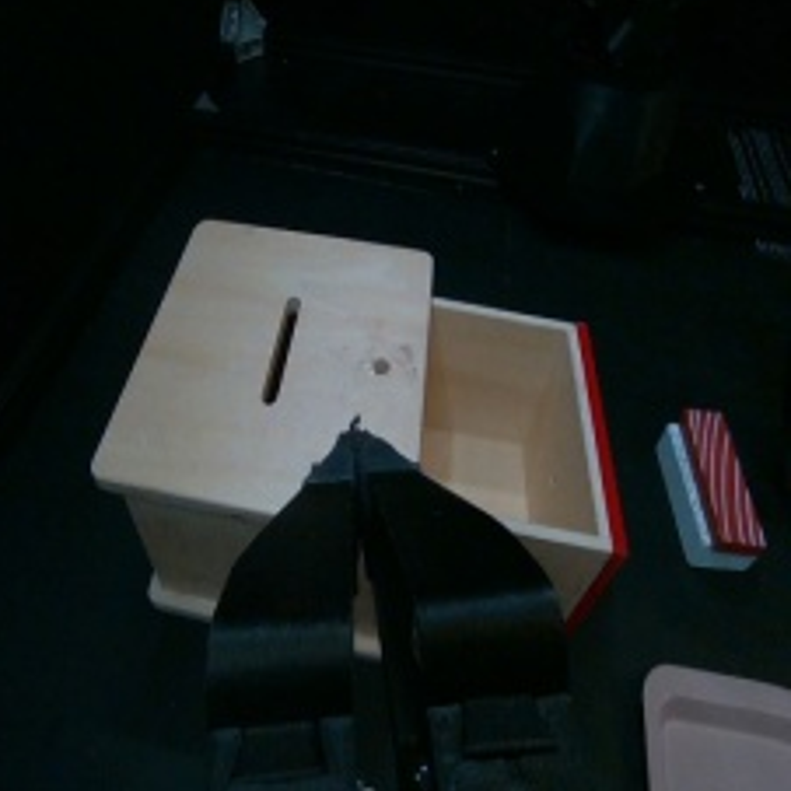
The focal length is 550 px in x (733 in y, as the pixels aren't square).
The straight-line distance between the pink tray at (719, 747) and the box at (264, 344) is 0.29 m.
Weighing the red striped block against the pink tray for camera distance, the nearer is the pink tray.
